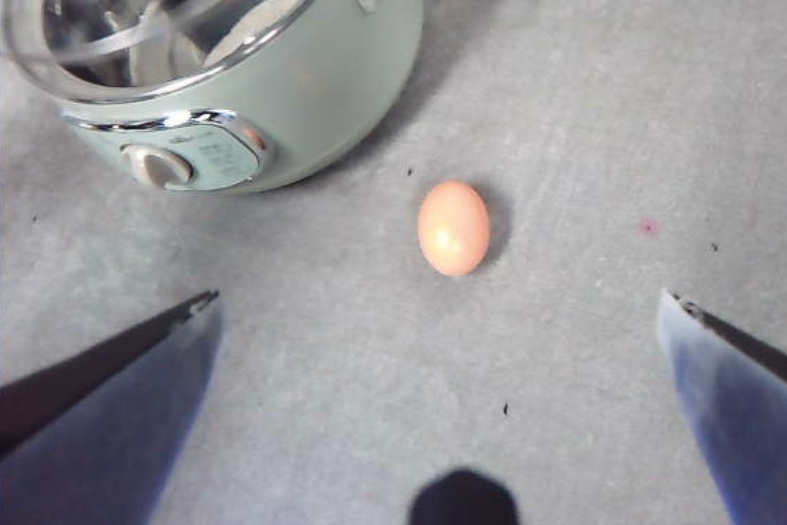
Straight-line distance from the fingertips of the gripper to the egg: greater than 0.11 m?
Yes
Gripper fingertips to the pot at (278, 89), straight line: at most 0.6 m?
Yes
